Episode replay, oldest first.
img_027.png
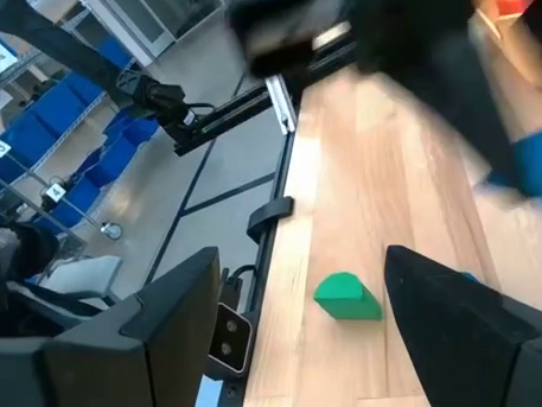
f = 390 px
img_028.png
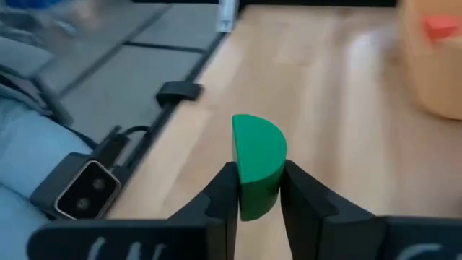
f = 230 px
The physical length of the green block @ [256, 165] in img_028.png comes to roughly 4 cm.
